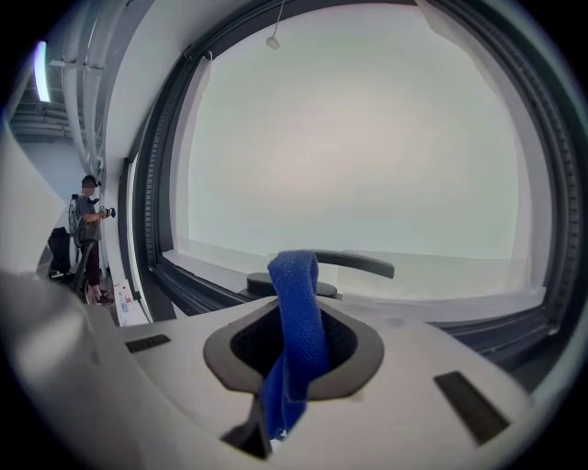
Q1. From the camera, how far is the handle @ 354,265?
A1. 12.7 centimetres

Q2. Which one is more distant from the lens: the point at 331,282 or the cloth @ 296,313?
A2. The point at 331,282

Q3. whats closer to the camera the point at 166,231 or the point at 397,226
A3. The point at 397,226

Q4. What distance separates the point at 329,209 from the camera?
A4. 16.6 centimetres

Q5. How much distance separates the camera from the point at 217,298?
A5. 17.2 centimetres

